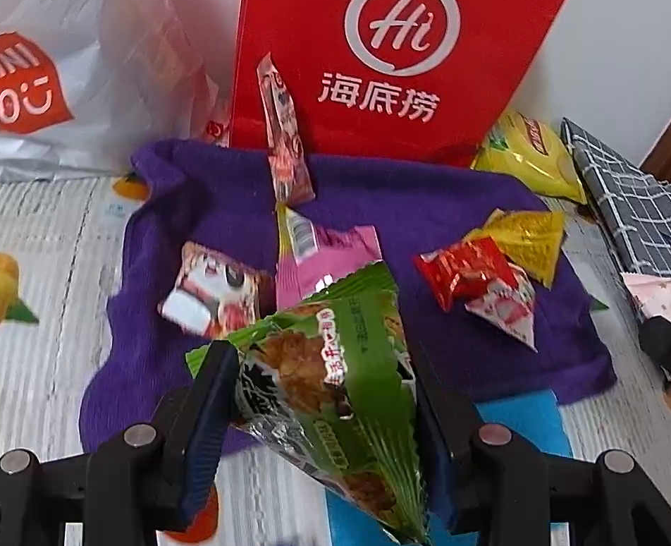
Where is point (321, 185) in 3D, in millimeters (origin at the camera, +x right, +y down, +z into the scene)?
(-11, -71, 351)

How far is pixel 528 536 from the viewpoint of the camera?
0.052m

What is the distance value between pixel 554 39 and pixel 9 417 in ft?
2.019

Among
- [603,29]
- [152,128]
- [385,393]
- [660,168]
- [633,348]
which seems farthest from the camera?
[660,168]

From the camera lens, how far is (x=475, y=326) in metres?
0.314

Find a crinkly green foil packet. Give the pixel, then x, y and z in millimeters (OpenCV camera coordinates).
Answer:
(337,388), at (1, 24, 89)

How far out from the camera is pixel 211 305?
0.702ft

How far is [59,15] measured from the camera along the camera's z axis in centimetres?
17.6

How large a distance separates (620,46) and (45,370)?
68.3cm

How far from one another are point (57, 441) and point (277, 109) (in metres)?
0.253

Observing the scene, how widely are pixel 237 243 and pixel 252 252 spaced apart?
0.014 m

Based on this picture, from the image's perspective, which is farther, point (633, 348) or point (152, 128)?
point (633, 348)

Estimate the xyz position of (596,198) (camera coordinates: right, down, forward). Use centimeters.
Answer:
(29.7, -7.9, 42.1)

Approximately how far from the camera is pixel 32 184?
293 mm

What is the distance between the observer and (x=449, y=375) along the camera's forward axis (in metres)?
0.283

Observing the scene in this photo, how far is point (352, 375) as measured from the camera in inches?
3.54

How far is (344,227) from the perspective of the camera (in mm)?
343

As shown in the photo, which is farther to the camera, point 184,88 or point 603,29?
point 603,29
